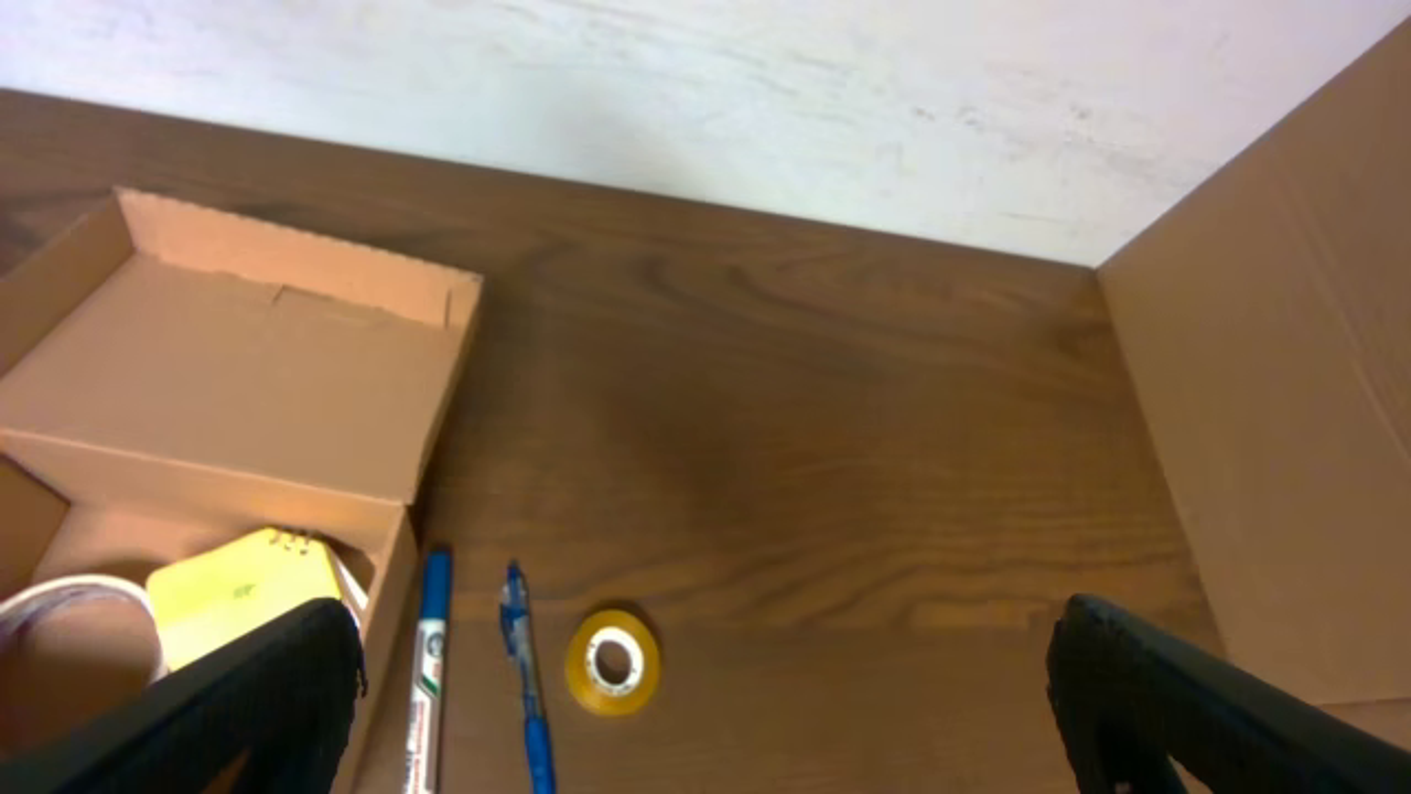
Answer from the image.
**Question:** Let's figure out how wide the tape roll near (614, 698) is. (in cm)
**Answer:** About 5.5 cm, judging by the image.

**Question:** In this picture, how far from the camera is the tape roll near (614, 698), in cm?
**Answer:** 40.9 cm, roughly.

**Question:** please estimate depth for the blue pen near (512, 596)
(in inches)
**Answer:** 16.9 in or so.

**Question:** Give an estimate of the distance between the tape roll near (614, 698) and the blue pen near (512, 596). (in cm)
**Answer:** That's roughly 8.5 cm.

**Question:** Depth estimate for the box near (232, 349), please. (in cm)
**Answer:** Roughly 37.5 cm.

